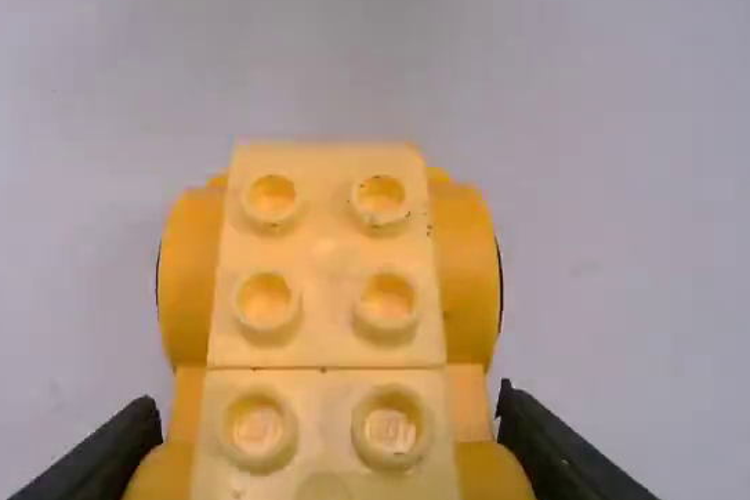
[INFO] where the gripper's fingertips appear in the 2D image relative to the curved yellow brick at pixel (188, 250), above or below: below
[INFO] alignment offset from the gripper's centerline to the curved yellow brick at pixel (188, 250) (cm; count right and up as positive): (-2, 3)
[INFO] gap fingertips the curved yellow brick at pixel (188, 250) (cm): 4
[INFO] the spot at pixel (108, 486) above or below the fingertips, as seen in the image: below
